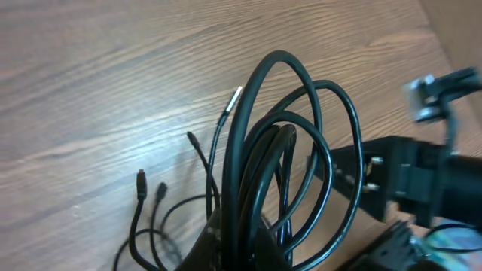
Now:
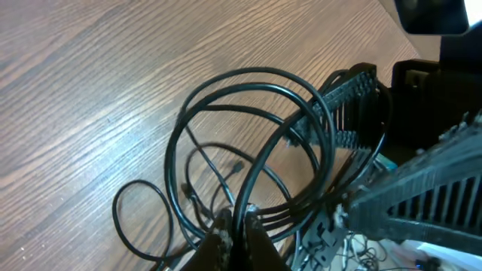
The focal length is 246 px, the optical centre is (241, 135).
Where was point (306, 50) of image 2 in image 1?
[372, 111]
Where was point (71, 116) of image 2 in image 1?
[150, 104]
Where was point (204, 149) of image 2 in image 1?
hidden
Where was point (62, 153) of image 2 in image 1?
[133, 134]
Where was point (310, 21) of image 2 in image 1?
[384, 84]
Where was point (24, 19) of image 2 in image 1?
[145, 15]
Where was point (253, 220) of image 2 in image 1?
on the gripper
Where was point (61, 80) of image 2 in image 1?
[153, 72]
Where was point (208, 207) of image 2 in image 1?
hidden
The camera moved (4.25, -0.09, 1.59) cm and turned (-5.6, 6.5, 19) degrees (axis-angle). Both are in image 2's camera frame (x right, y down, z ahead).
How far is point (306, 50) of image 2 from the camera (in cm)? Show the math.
In image 1: (372, 111)
Lens distortion: small
Corrected for the turn = (372, 111) rotated by (5.6, -6.5, -19) degrees = (323, 53)
Parallax in x = 323 - 306 = 17 px
Pixels from centre = 323 - 241 = 82 px
Depth = (focal length * move right - pixels from centre * move ahead) / parallax = (246 * 4.25 - 82 * 1.59) / 17 = (1045.5 - 130.38) / 17 = 915.12 / 17 = 53.8 cm
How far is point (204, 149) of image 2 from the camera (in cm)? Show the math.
In image 1: hidden, so can't triangulate
Depth by eye ~ 39.9 cm
